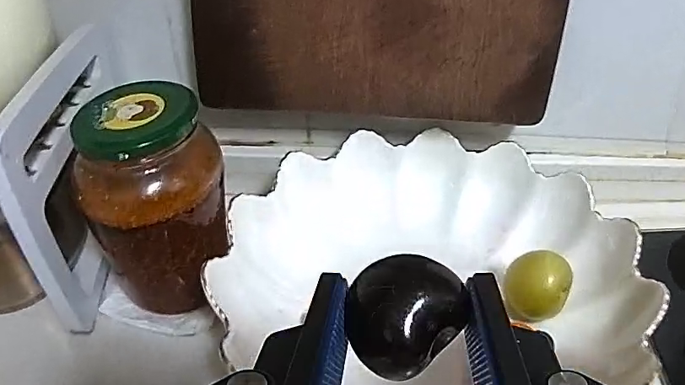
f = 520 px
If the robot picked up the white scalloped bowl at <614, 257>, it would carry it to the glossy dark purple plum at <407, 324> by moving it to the left in the frame.
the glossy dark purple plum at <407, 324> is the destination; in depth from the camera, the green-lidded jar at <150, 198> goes closer
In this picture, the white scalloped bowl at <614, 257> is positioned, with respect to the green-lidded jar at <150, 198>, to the right.
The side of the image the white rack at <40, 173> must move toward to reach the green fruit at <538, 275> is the right.
